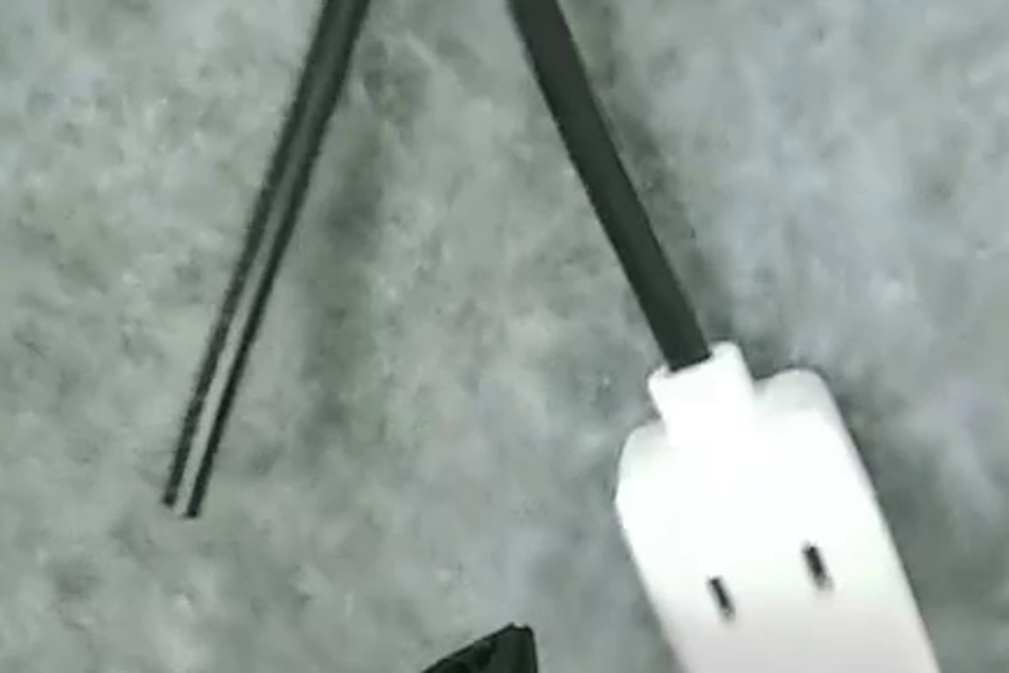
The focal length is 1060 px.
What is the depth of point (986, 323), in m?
0.139
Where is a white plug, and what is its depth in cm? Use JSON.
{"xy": [755, 526], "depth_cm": 13.2}
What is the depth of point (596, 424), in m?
0.145
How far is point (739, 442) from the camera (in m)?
0.128
